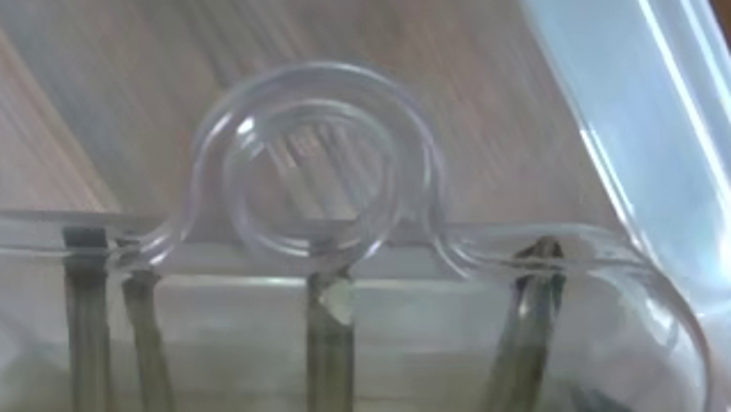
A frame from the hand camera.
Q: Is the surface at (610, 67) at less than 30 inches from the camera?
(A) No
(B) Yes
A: (B)
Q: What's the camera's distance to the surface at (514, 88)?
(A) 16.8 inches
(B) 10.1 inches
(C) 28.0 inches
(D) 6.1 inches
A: (B)
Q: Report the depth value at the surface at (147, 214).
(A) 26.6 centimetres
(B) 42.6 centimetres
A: (A)
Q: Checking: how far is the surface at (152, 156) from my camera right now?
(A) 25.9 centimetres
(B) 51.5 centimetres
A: (A)
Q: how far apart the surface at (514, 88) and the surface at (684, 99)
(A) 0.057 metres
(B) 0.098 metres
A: (A)
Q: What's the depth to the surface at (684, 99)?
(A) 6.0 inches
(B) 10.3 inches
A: (B)
